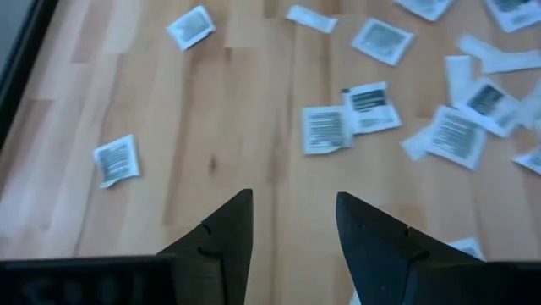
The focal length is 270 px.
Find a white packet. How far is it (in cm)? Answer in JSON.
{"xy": [115, 156], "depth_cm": 31.6}
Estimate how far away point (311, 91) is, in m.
0.312
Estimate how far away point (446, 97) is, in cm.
29.0
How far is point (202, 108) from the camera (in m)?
0.323
